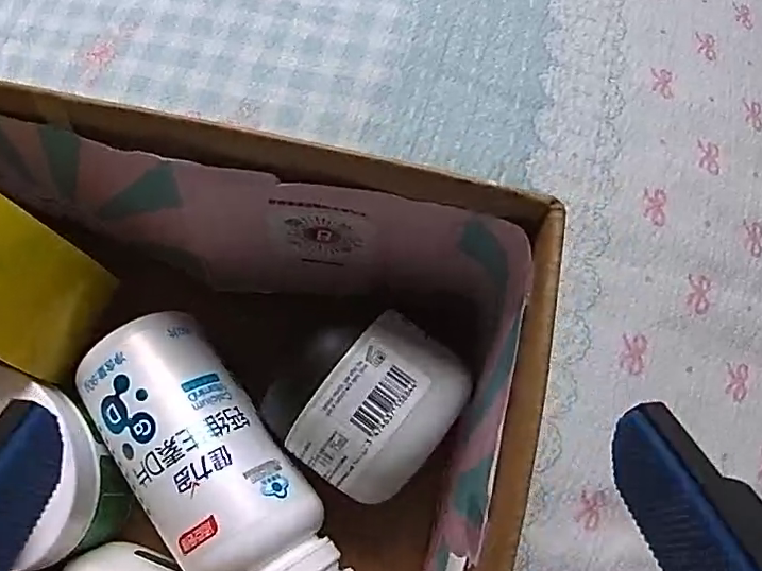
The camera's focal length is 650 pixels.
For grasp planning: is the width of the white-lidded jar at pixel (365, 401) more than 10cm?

no

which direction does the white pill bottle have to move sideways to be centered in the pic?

right

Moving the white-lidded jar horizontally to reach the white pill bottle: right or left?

left

